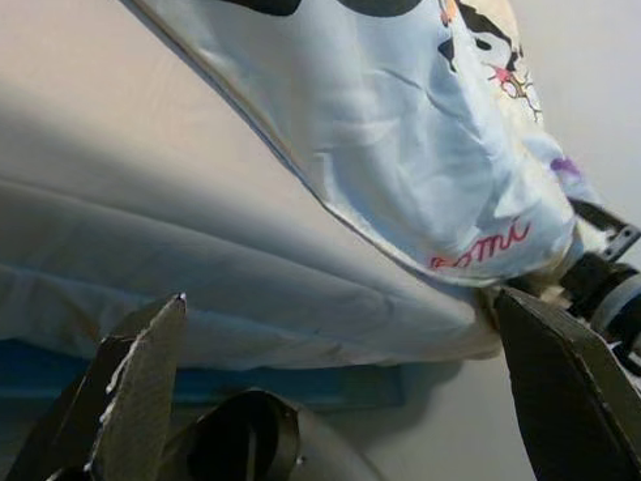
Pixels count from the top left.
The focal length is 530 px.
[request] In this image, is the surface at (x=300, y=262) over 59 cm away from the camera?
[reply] No.
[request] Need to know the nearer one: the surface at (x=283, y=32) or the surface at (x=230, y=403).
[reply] The surface at (x=283, y=32), it seems.
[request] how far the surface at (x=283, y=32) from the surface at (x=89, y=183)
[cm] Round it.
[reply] That's roughly 10 cm.
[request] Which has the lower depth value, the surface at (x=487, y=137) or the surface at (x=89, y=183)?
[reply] Looks like the surface at (x=89, y=183).
